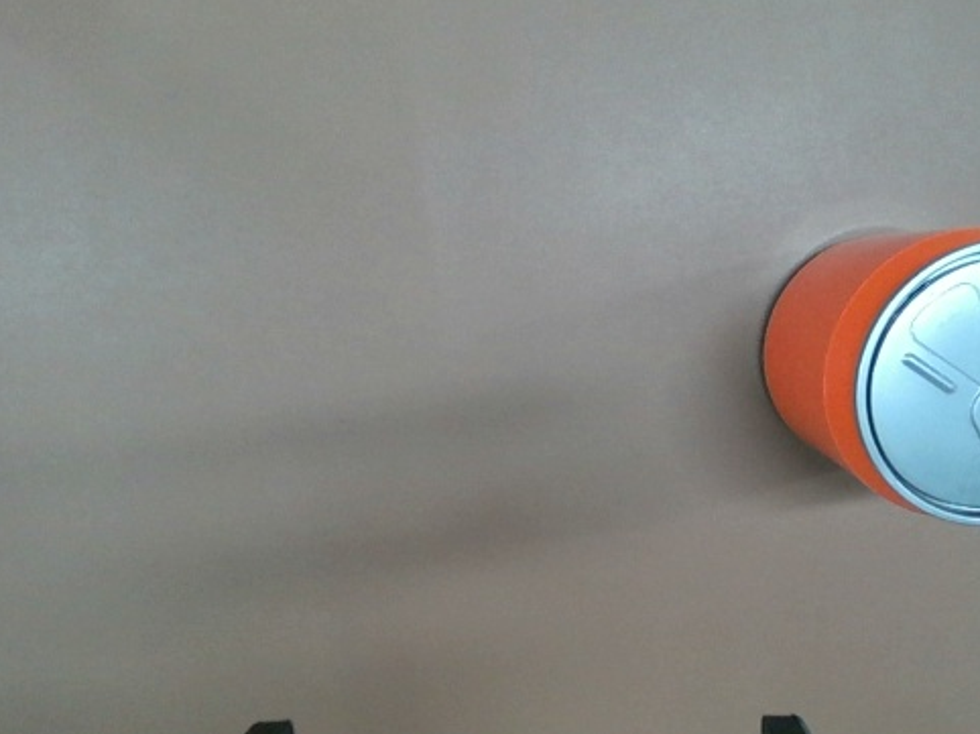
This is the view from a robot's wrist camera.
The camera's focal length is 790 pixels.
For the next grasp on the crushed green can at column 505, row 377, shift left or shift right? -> not found
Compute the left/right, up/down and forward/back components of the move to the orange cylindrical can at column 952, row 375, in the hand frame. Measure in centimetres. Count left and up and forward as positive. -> [-22.0, 6.5, 28.1]
